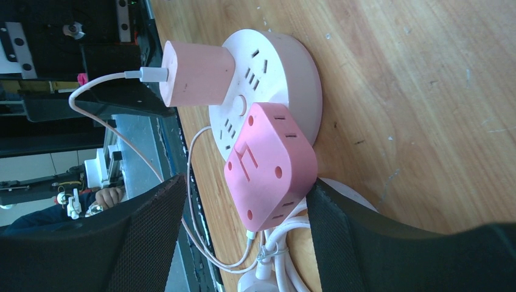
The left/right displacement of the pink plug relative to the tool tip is 0.5 inches right.
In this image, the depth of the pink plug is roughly 5.1 inches.
